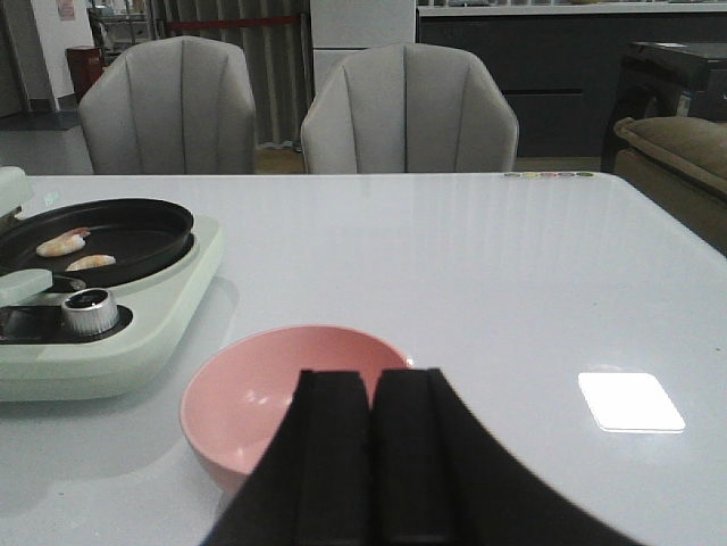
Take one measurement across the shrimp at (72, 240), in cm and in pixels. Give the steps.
Actual span ≈ 5.1 cm
Opposite edges: (41, 255), (90, 232)
Span in the image = √((90 − 41)² + (255 − 232)²) = 54 px
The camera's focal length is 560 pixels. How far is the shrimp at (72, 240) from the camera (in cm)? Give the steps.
Distance = focal length × actual span / span in the image = 560 × 5.1 / 54 = 52.9 cm
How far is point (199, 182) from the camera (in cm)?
88.9
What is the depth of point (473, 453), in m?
0.08
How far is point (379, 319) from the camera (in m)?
0.51
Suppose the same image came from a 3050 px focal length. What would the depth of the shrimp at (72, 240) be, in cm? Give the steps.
Distance = focal length × actual span / span in the image = 3050 × 5.1 / 54 = 288.1 cm
